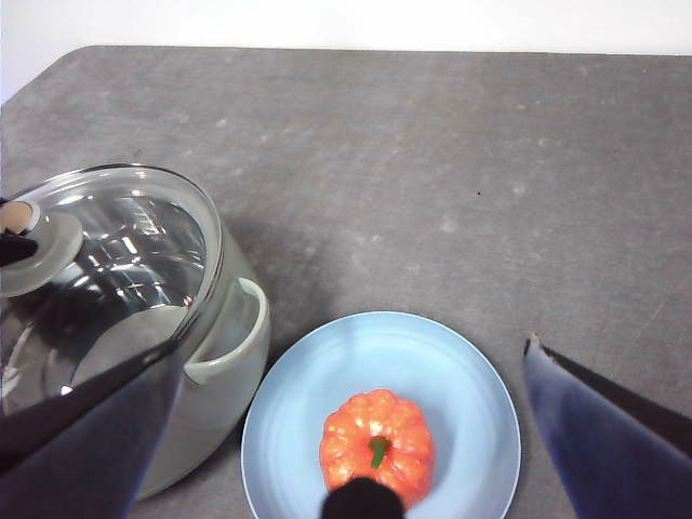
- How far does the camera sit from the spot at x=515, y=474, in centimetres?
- The spot at x=515, y=474 sits about 32.1 centimetres away.
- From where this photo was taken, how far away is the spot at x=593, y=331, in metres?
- Roughly 0.401 metres.
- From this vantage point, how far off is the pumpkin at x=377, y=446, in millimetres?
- It's 306 millimetres away.
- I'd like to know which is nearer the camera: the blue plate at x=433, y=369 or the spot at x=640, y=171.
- Looks like the blue plate at x=433, y=369.
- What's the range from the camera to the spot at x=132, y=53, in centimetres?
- The spot at x=132, y=53 sits about 87.9 centimetres away.
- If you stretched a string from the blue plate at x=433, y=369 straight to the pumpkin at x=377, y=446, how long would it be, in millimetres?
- Estimated: 106 millimetres.
